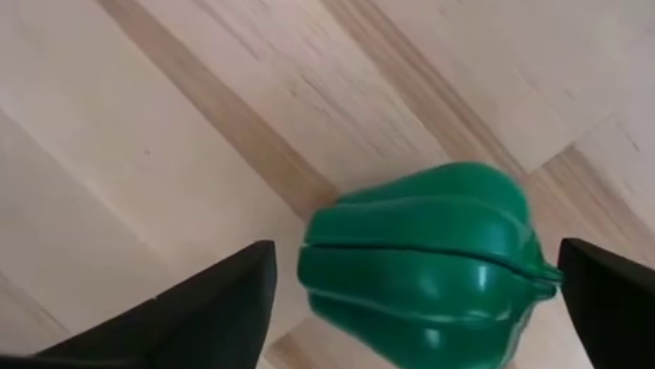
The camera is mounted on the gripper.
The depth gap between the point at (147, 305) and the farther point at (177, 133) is 0.054 meters.
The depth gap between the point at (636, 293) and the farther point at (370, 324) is 0.024 meters.
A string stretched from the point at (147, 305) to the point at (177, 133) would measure 0.064 meters.
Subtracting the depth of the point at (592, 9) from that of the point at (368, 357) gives 0.044 meters.
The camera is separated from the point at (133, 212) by 0.142 meters.
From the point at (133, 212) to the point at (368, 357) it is 0.083 meters.
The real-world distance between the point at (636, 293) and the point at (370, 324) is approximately 0.051 meters.
